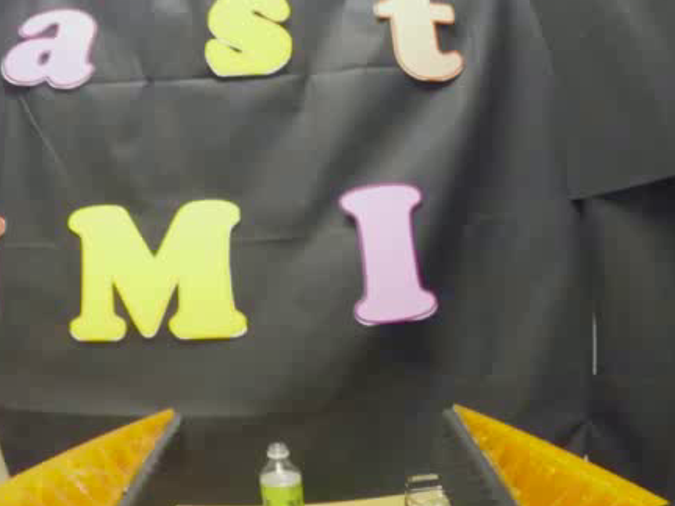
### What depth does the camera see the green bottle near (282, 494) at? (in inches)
26 inches.

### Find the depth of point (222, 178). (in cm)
Roughly 101 centimetres.

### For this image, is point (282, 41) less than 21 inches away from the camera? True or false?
false

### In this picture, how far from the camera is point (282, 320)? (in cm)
It's roughly 98 centimetres from the lens.

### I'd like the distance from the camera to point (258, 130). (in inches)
The camera is 40 inches from point (258, 130).

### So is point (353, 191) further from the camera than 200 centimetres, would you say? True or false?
false

